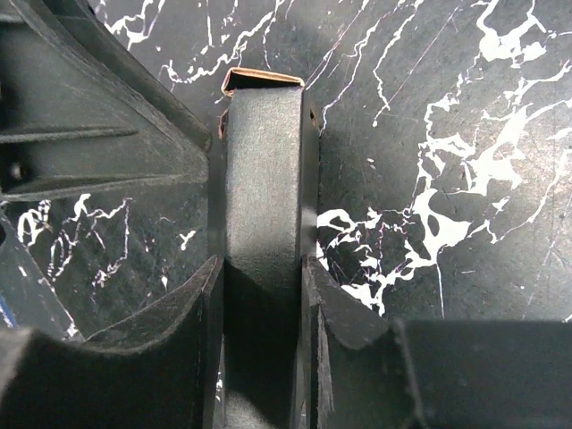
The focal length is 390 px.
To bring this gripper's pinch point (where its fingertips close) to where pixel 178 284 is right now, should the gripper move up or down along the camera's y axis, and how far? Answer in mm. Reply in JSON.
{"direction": "down", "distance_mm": 26}

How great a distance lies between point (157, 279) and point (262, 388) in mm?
146

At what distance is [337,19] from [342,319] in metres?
0.167

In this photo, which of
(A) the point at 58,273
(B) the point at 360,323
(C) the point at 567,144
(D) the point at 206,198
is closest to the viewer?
(B) the point at 360,323

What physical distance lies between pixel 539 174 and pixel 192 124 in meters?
0.158

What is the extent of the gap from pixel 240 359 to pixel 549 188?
5.54 inches

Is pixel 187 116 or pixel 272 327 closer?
pixel 272 327

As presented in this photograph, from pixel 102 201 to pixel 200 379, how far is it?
229 mm

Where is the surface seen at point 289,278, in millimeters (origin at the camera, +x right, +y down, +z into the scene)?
(1, 22, 131)

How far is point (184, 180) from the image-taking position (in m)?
0.171

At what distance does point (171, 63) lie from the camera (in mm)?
247

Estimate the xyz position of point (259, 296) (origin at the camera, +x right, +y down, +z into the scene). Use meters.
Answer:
(-0.009, 0.028, 0.133)

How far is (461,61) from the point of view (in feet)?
0.564

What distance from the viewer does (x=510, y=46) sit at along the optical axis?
0.536 feet

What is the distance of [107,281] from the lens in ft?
0.923

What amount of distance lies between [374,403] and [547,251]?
5.87 inches

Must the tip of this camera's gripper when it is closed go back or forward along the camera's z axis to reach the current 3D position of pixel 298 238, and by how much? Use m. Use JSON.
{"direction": "back", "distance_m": 0.018}

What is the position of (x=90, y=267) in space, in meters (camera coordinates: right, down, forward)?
(-0.147, 0.040, 0.289)

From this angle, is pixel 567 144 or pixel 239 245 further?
pixel 567 144

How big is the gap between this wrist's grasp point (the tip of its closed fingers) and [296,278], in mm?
21

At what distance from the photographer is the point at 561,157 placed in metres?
0.156

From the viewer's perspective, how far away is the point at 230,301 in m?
0.134

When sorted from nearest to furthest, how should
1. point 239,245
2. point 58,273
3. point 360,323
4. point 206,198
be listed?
point 360,323
point 239,245
point 206,198
point 58,273

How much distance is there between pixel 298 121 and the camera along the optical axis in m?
0.130

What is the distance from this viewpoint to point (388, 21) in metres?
0.186

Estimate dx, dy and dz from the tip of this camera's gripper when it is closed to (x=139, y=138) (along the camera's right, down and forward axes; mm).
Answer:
(-51, -50, 9)

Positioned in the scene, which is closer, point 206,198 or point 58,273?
point 206,198
